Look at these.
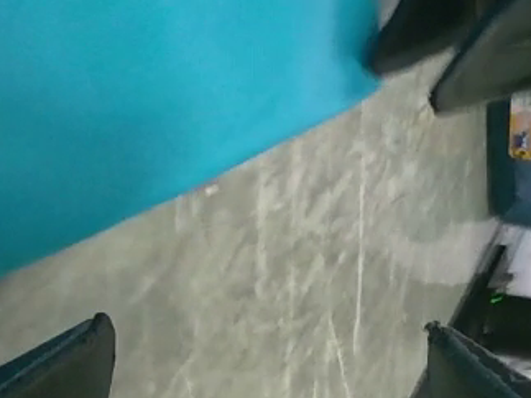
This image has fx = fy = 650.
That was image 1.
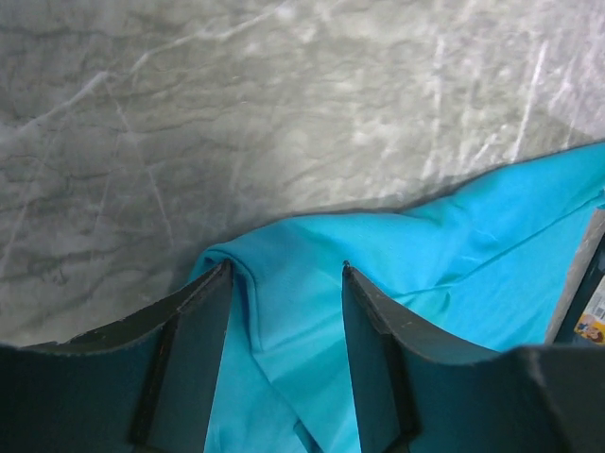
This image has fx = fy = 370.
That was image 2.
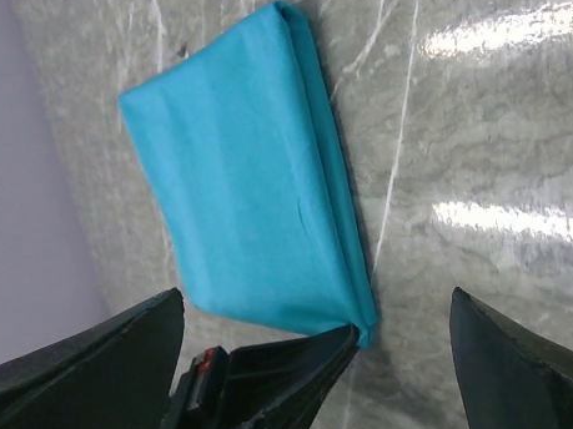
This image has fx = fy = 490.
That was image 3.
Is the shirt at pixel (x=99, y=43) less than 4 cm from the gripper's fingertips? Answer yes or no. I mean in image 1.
no
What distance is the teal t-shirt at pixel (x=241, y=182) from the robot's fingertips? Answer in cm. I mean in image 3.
approximately 18.8 cm
